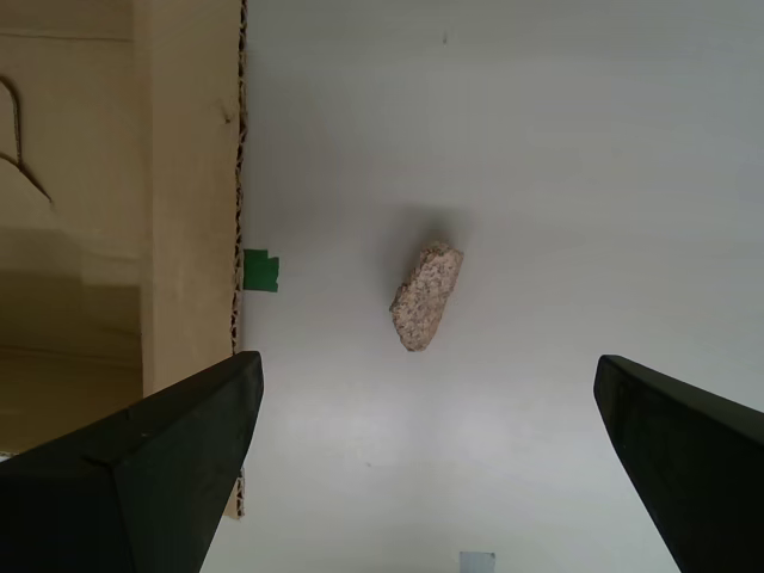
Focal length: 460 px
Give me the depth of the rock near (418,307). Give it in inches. Roughly 10.1 in.
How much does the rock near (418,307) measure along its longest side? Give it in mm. Roughly 63 mm.
